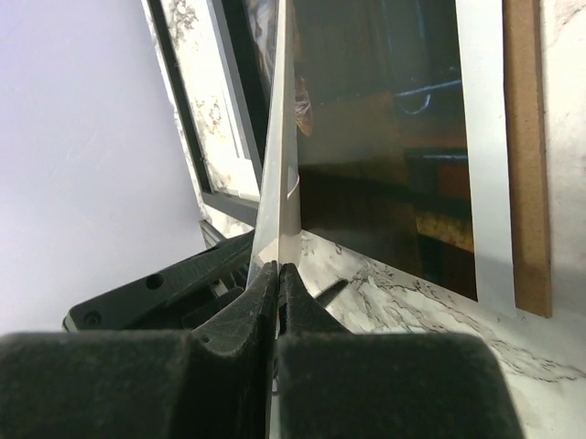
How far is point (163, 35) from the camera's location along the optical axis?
0.513 metres

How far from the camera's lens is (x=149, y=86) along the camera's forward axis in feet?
2.384

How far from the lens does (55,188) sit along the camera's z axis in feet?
2.276

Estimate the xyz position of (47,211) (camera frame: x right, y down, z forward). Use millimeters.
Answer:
(-487, -20, 695)

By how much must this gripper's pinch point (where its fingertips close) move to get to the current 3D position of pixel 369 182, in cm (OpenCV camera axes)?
(4.3, -4.0, 3.4)

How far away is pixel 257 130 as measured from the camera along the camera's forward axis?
0.892ft

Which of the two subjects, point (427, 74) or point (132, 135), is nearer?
point (427, 74)

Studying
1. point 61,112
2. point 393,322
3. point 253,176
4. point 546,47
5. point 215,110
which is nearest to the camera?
point 546,47

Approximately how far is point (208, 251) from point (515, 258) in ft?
0.480

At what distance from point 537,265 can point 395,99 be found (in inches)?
3.23

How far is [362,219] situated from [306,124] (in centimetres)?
7.1

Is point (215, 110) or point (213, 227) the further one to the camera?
point (213, 227)

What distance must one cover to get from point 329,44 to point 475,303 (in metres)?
0.138

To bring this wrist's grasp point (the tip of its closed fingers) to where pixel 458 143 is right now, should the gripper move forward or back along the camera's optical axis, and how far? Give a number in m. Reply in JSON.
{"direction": "back", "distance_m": 0.023}

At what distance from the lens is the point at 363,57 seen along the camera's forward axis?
15.8 cm

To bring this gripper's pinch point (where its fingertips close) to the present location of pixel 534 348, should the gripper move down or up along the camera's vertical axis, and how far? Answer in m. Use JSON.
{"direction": "down", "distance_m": 0.026}

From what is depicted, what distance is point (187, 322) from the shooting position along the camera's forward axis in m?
0.211

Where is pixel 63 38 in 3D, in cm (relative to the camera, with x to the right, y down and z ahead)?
(-43.0, -34.0, 65.6)

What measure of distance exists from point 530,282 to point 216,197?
1.407 ft

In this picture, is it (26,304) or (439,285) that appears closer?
(439,285)

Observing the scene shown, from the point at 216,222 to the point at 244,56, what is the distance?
42.1cm

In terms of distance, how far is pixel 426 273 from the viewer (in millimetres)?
163

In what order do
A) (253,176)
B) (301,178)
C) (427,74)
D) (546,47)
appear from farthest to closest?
1. (253,176)
2. (301,178)
3. (427,74)
4. (546,47)

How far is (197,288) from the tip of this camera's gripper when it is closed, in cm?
6.5

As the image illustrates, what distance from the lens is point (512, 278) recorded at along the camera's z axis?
0.121m

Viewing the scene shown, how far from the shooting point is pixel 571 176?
0.324 ft

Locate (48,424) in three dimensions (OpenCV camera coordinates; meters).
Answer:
(-0.020, 0.017, 0.029)
